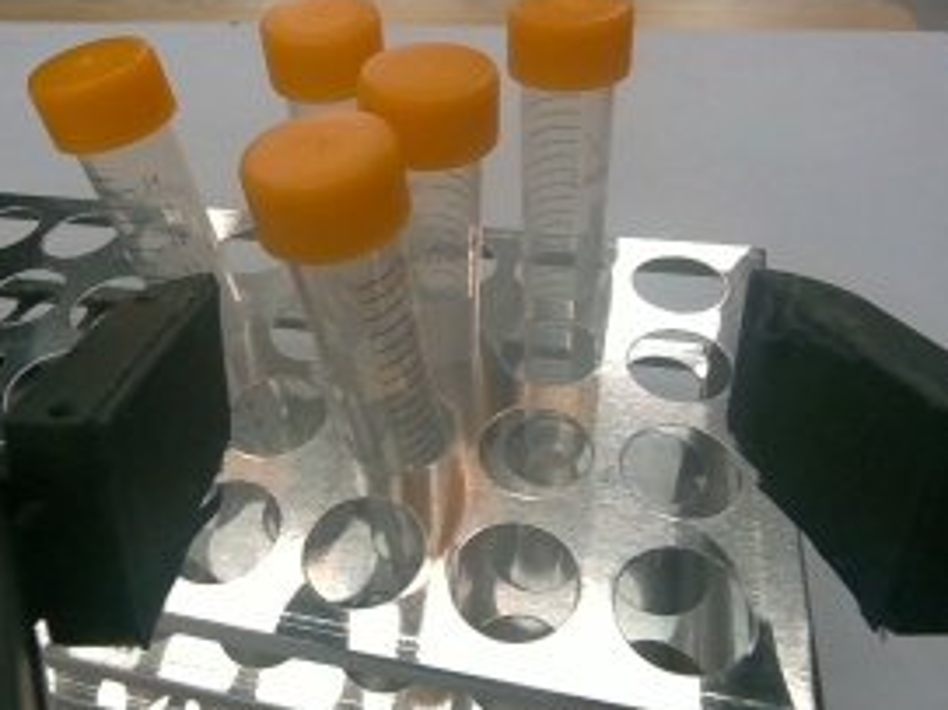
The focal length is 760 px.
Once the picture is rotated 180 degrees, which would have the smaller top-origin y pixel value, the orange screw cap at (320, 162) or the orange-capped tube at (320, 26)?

The orange screw cap

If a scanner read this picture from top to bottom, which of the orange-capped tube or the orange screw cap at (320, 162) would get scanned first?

The orange-capped tube

